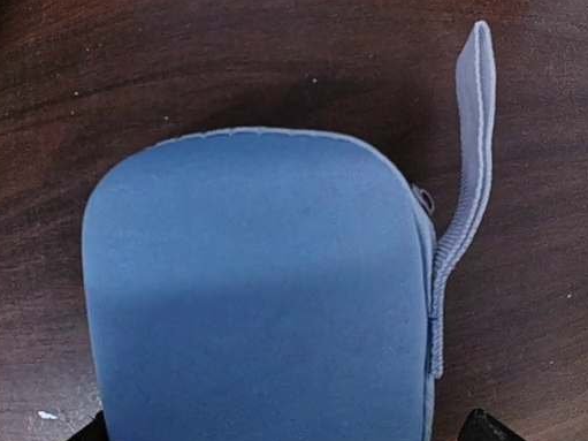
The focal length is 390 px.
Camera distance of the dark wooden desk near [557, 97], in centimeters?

About 11.7 centimeters

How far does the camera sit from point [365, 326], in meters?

About 0.074 meters

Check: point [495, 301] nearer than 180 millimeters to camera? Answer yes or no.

Yes

